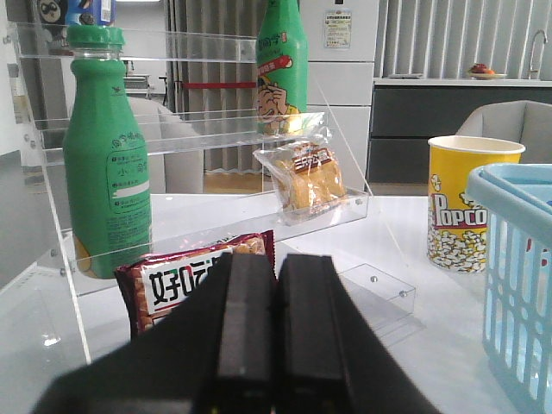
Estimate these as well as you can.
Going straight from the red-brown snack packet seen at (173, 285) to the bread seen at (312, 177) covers 219 mm.
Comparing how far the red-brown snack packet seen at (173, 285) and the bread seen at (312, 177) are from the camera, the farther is the bread.
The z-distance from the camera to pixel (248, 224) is 416 mm.
